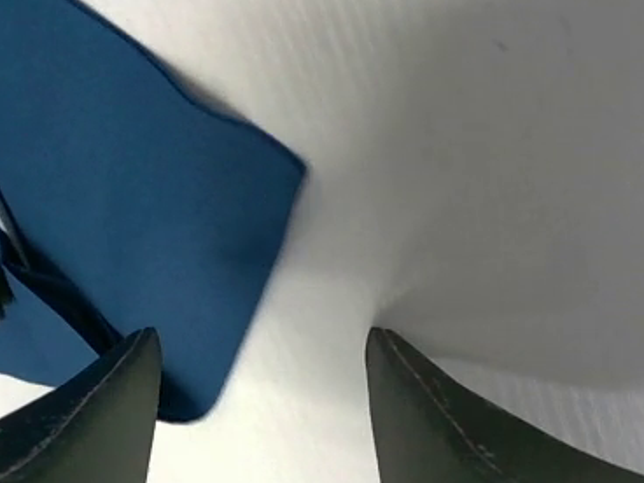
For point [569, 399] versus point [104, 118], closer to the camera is point [569, 399].
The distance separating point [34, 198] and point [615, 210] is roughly 16.8 cm.
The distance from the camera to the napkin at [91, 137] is 17.8 cm.
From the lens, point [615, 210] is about 12.5 cm away.
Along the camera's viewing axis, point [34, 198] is 20.6 cm out.
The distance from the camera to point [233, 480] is 23.5 cm.
